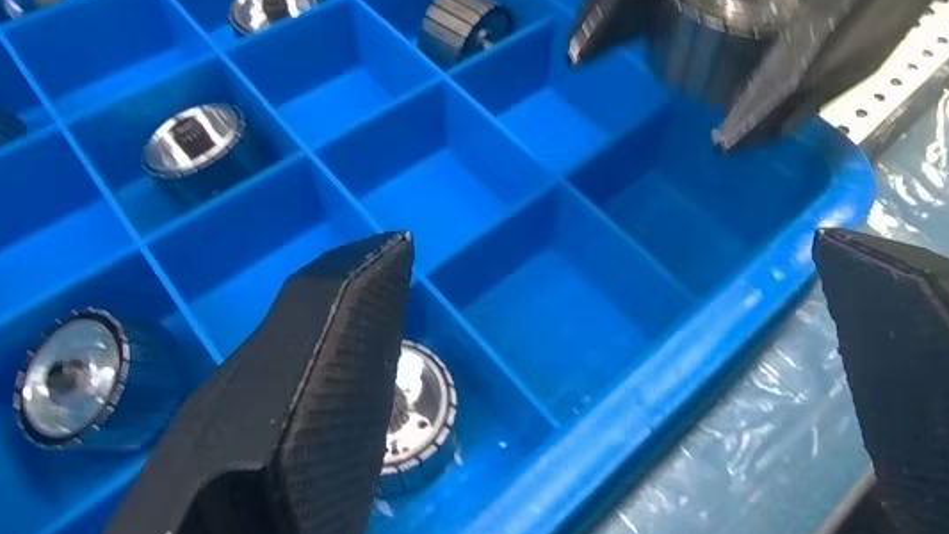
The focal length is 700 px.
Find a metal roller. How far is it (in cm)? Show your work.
Location: (102, 380)
Edge pixels: (97, 449), (102, 310)
Size in pixels = sqrt((102 - 97)^2 + (449 - 310)^2) = 139 px
Real size: about 3.5 cm
Distance from the camera = focal length * real size / size in pixels = 700 * 3.5 / 139 = 17.6 cm
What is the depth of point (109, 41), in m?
0.261
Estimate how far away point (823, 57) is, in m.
0.133
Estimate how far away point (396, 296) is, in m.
0.096
